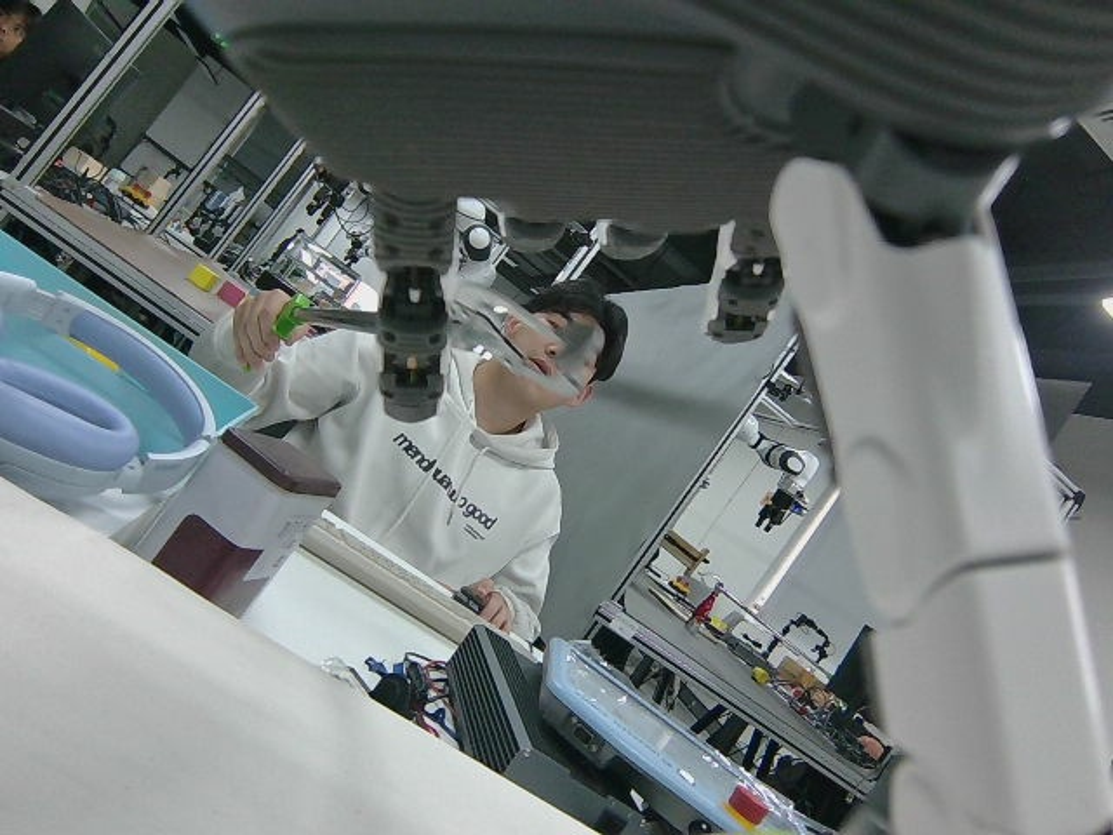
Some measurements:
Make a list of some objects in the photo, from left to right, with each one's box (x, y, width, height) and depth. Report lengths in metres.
blue headphones: [0, 271, 216, 228]; 0.393 m
light blue plastic case: [541, 638, 268, 197]; 0.629 m
red button: [729, 783, 40, 43]; 0.620 m

